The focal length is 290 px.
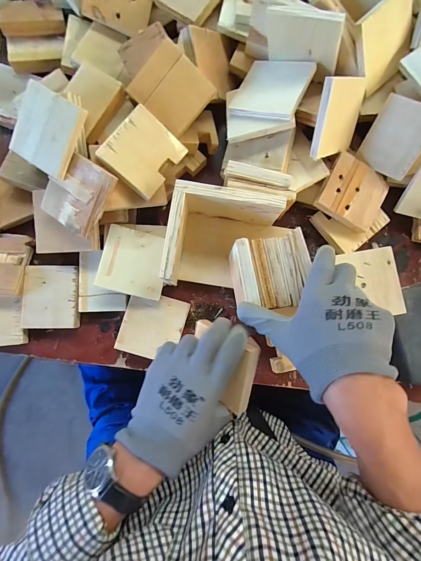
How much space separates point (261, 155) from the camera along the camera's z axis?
407 mm

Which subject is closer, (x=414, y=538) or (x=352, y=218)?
(x=414, y=538)

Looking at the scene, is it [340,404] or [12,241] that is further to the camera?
[12,241]

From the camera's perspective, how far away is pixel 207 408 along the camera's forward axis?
0.298 meters

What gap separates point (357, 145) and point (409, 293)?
230 mm

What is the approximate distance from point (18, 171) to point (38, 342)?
0.249m

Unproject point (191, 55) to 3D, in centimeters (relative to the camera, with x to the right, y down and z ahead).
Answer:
(-2.5, -30.2, 39.1)

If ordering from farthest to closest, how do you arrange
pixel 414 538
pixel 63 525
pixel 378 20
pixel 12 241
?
pixel 12 241, pixel 378 20, pixel 63 525, pixel 414 538

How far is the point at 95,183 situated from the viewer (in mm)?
366

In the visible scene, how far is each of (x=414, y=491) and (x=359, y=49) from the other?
48.2cm

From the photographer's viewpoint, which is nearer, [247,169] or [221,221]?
[247,169]

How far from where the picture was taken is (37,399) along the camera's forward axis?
0.971 metres

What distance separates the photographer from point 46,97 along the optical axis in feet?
1.156

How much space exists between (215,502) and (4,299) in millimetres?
381

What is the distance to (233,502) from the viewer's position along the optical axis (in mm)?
252

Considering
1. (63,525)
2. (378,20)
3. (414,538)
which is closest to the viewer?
(414,538)

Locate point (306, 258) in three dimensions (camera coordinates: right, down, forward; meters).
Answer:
(0.116, -0.026, 0.350)

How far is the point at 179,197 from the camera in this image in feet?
1.194

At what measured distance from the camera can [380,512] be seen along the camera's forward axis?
0.824ft

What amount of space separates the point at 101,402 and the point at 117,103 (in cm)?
48.2

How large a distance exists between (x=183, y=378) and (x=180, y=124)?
12.95 inches

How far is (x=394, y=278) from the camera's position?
381mm

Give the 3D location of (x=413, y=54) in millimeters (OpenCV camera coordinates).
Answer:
(268, -299, 384)
